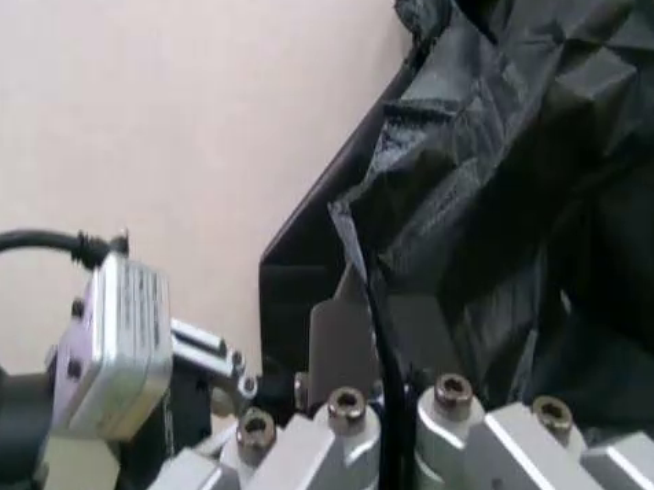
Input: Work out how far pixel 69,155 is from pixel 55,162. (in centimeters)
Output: Roughly 2.0 cm in a straight line.
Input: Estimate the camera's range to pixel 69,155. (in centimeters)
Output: Pixel 69,155 sits about 44.8 cm away.
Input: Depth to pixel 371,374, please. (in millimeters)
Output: 94 mm, roughly.
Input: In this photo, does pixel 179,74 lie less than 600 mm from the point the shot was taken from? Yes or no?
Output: yes
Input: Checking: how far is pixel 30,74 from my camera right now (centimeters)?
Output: The depth is 44.8 cm.
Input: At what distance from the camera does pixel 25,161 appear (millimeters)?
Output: Looks like 465 mm.
